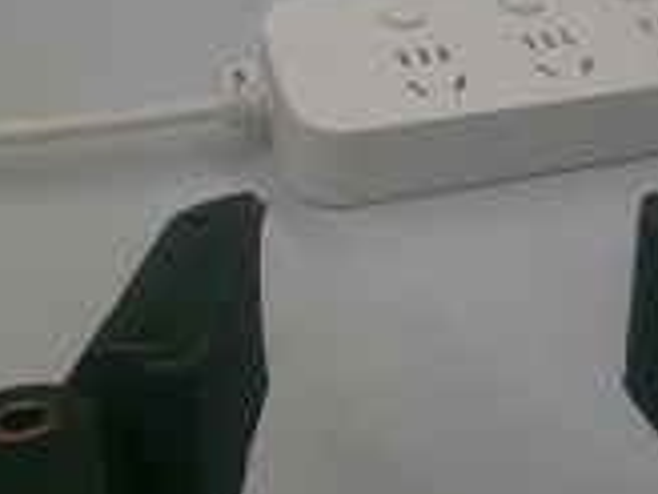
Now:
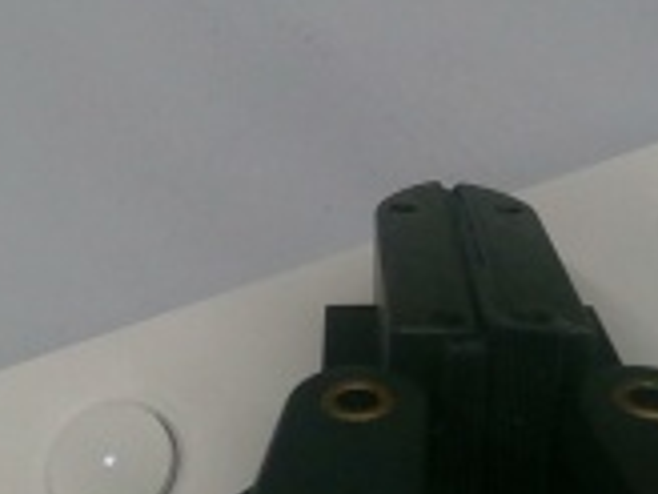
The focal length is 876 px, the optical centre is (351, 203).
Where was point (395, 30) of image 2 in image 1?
out of view
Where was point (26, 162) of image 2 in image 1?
out of view
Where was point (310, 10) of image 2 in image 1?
out of view
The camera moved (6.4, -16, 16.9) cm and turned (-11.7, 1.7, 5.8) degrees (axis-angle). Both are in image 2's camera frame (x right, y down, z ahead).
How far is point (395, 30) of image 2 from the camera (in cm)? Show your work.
In image 1: out of view, so can't triangulate
Depth ≈ 18.0 cm
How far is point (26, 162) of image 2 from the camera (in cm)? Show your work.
In image 1: out of view, so can't triangulate
Depth ≈ 16.1 cm
